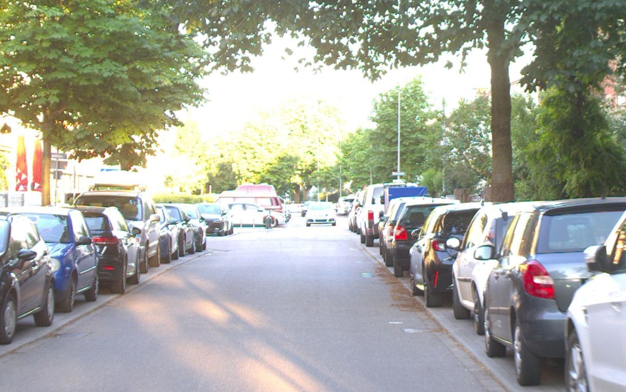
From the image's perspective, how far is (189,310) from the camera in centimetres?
2258

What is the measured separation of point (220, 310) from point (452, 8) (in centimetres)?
605

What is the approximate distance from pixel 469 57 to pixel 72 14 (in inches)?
402

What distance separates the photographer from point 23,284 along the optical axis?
57.0 feet

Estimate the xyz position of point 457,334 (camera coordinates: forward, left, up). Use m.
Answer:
(18.69, -1.72, -1.63)

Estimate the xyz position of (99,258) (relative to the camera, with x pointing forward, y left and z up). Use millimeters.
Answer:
(23068, 3109, -907)

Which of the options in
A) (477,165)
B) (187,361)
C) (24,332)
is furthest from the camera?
(477,165)

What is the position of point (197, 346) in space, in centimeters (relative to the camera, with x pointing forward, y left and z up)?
(1701, 124, -161)

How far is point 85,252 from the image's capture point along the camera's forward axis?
22258mm

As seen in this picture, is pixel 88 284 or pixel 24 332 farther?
pixel 88 284

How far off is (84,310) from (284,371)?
28.7 feet

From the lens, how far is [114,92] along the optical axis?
34029 millimetres

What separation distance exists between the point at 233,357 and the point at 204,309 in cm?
704

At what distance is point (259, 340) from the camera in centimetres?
1768

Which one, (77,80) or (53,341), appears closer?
(53,341)

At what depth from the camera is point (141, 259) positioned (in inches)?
1056

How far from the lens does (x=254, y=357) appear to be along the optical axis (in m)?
15.7

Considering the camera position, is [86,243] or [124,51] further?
[124,51]

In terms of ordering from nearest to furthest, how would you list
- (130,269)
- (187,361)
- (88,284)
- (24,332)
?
(187,361) < (24,332) < (88,284) < (130,269)

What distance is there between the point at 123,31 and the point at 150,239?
4312 millimetres

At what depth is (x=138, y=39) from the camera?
33342 millimetres

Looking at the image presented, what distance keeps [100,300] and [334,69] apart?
24.4 ft

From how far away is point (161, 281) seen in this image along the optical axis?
100 feet
